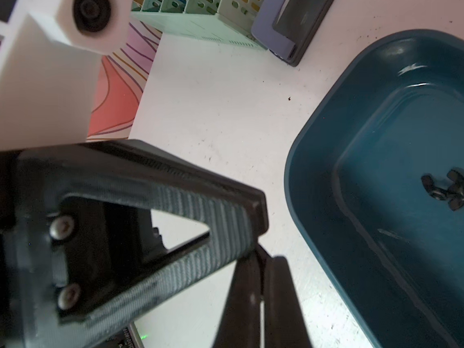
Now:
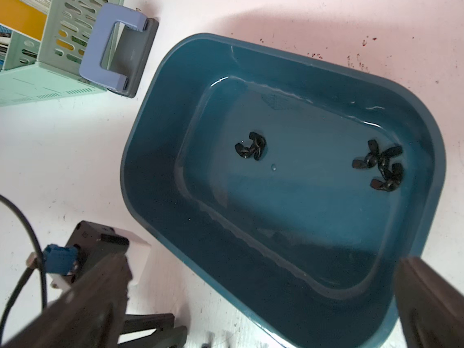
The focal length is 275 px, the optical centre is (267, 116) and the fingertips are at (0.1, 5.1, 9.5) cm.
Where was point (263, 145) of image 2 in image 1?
out of view
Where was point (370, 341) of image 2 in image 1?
out of view
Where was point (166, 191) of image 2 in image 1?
[323, 195]
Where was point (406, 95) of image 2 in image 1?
out of view
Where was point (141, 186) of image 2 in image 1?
[301, 187]
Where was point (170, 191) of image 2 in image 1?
[325, 195]
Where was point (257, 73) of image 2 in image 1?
out of view
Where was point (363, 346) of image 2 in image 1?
out of view
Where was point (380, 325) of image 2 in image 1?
out of view
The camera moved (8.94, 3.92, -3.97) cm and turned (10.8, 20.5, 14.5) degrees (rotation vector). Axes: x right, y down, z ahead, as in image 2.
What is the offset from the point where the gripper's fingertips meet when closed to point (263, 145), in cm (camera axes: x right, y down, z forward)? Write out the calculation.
In image 1: out of view, so can't triangulate
Depth: about 27.3 cm
Right of the camera: about -0.4 cm
Down from the camera: about 2.7 cm
From the fingertips = (right, down, depth) - fingertips = (-0.4, 2.7, 27.3) - (0.1, 5.1, 9.5) = (-0.5, -2.4, 17.8) cm
Between the fingers? no
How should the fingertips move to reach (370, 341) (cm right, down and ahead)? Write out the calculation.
In image 1: out of view, so can't triangulate
Depth: about 14.9 cm
Right of the camera: about 5.6 cm
Down from the camera: about 11.4 cm
From the fingertips = (right, down, depth) - fingertips = (5.6, 11.4, 14.9) - (0.1, 5.1, 9.5) = (5.5, 6.3, 5.4) cm
Between the fingers? no
